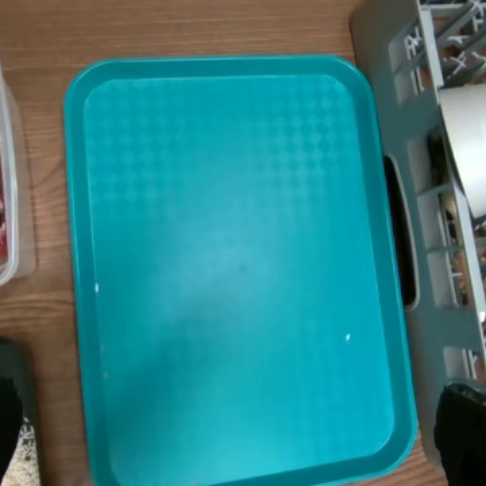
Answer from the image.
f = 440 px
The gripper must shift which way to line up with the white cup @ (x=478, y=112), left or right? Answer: Right.
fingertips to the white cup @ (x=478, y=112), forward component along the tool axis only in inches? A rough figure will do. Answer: 11 in.
